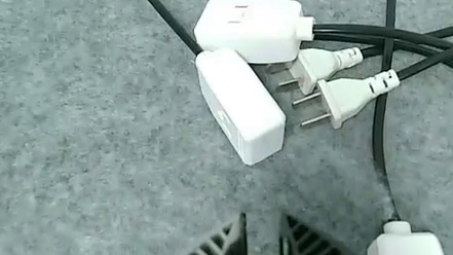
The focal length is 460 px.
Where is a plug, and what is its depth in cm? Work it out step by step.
Pixel: (344, 97)
Edge pixels: (335, 80), (358, 112)
Span in the image = √((358 - 335)² + (112 - 80)²) = 39 px
True span ≈ 2.0 cm
Distance = focal length · true span / span in the image = 460 · 2.0 / 39 = 23.6 cm
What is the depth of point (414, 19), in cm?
26.6
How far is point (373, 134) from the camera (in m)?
0.228
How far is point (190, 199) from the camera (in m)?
0.207
